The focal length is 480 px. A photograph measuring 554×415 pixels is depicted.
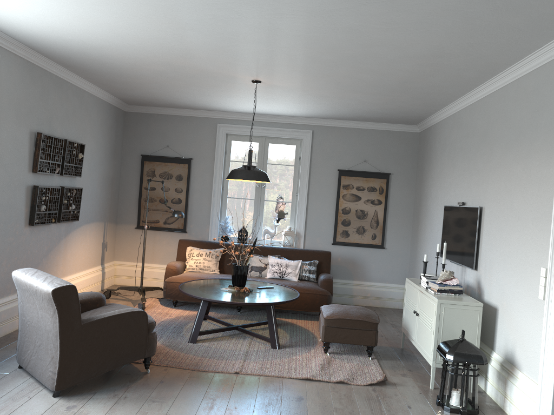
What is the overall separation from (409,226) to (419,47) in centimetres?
394

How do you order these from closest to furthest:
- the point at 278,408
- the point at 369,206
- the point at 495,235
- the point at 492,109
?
the point at 278,408 < the point at 495,235 < the point at 492,109 < the point at 369,206

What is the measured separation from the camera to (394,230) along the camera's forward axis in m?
7.19

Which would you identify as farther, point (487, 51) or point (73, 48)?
point (73, 48)

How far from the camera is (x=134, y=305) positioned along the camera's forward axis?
6.10 metres

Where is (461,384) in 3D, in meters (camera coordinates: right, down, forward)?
(1.38, 1.35, 3.58)

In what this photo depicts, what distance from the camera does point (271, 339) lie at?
187 inches

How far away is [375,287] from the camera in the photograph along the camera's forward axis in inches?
283

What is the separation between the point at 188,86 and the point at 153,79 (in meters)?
0.41

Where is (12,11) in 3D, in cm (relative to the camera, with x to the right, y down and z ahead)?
(-197, -144, 357)

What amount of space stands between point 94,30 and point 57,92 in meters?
1.69

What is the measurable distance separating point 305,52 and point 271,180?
3.43 m

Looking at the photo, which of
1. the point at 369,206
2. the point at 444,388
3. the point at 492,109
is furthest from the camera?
the point at 369,206

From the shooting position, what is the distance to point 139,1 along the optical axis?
10.5ft

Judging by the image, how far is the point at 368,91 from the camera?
17.0 feet

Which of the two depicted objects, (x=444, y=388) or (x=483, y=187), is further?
(x=483, y=187)

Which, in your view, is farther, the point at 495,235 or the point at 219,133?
the point at 219,133

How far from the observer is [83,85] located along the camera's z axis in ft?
19.1

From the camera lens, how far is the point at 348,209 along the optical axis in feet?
23.5

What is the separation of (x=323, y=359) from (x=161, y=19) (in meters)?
3.23

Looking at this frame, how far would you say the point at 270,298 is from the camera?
4841 mm

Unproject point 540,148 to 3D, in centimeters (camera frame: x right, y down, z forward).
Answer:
(194, -41, 354)

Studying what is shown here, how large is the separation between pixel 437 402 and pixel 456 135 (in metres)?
3.02
